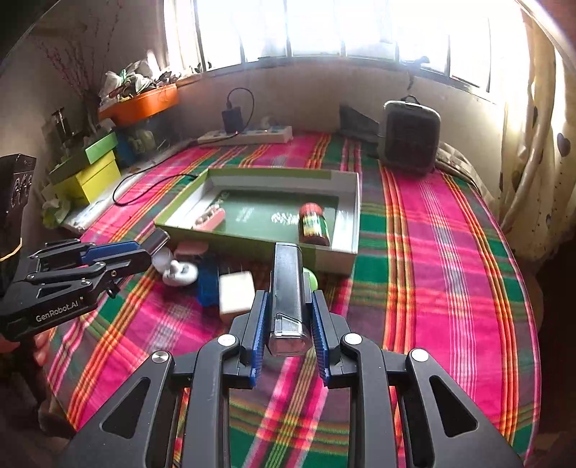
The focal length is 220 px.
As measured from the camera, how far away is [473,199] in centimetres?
29.9

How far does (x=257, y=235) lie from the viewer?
26.3cm

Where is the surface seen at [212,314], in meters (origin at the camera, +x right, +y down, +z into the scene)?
(-0.070, 0.069, 0.193)

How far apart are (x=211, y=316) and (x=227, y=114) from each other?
0.505 metres

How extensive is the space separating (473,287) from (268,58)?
66.4 cm

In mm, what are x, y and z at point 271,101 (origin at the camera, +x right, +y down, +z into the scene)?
(-41, -387, 524)

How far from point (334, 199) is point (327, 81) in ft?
1.245

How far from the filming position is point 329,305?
0.192 m

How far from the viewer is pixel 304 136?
1.725 ft

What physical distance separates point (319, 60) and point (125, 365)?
2.238 ft

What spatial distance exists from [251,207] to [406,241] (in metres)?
0.209

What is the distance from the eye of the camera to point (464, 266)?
20.1 centimetres

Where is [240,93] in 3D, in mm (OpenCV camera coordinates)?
(-134, -428, 525)

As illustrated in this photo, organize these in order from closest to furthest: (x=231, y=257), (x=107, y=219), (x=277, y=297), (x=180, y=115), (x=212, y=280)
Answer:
1. (x=277, y=297)
2. (x=212, y=280)
3. (x=231, y=257)
4. (x=107, y=219)
5. (x=180, y=115)

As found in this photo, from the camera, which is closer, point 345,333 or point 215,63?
point 345,333

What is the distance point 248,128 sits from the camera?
0.542 metres

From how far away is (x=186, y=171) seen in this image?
43.4cm

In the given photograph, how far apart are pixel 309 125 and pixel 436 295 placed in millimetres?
528

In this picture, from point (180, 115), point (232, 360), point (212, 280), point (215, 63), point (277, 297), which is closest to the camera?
point (232, 360)

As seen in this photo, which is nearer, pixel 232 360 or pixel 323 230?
pixel 232 360

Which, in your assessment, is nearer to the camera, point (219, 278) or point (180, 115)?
point (219, 278)

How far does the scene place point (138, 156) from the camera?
0.562m

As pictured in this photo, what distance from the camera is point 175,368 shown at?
2.46 inches
